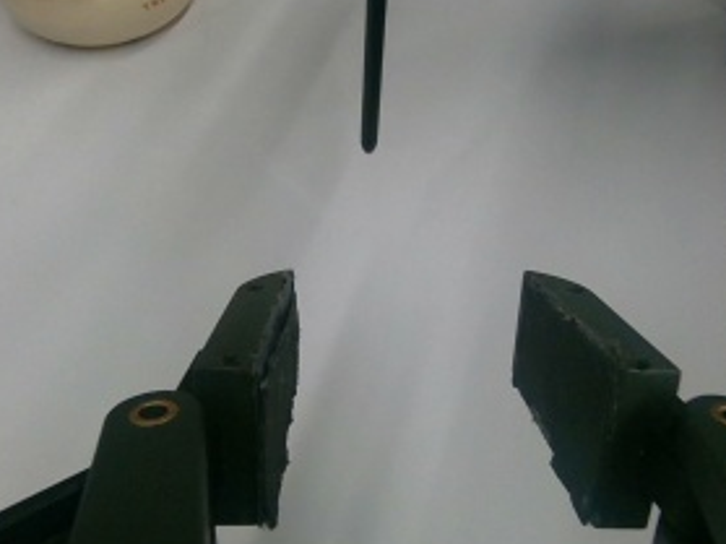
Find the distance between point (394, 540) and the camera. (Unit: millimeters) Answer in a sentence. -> It's 178mm away.
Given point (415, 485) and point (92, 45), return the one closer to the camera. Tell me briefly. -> Point (415, 485), by the look of it.
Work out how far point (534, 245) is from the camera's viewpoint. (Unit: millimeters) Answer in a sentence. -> That's 234mm.
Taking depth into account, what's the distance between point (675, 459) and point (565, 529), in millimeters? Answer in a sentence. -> My estimate is 130mm.
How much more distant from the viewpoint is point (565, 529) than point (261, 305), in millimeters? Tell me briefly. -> About 91mm.
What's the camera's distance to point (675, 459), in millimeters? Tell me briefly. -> Around 69mm.
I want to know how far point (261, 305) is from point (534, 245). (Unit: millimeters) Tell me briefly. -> Looks like 169mm.
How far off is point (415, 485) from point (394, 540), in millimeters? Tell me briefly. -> Estimated: 18mm.
